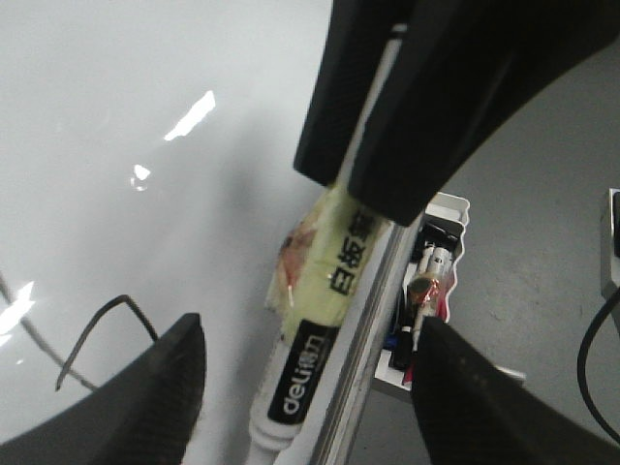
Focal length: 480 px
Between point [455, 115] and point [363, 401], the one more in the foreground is point [455, 115].
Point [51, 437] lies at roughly 6.5 cm from the camera.
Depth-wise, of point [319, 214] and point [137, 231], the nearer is point [319, 214].
